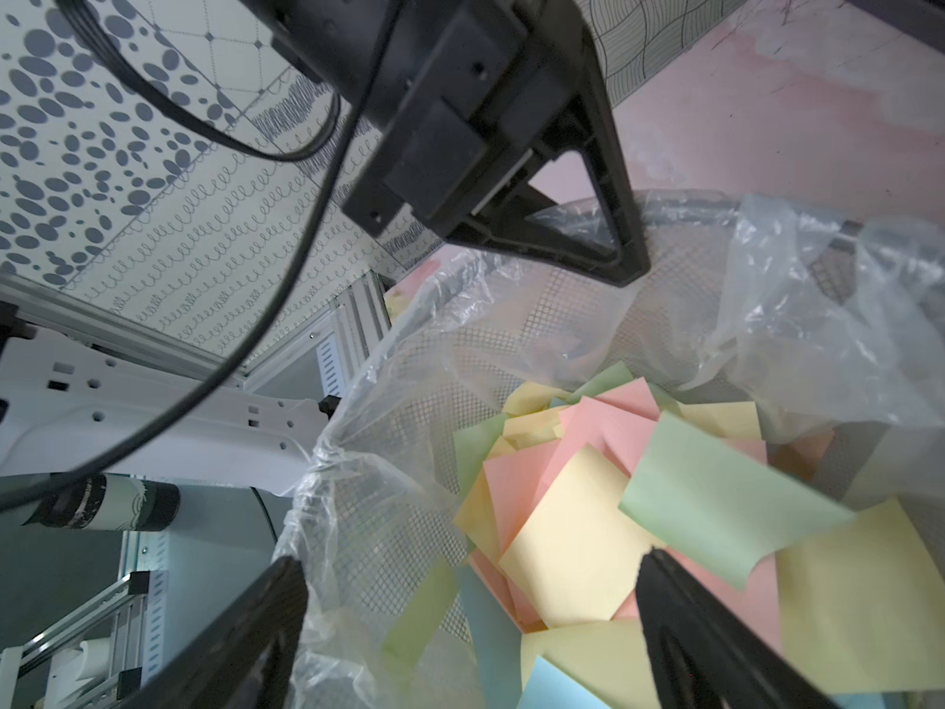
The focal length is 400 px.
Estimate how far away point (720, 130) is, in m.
0.436
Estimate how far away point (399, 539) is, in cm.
19.7
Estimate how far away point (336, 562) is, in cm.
16.1
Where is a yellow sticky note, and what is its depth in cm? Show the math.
Pixel: (572, 557)
Opposite edges: (537, 610), (621, 497)
Span in pixels = sqrt((621 - 537)^2 + (610 - 497)^2) = 141 px
True span: about 7.2 cm
Depth = focal length * true span / span in pixels = 400 * 7.2 / 141 = 20.4 cm
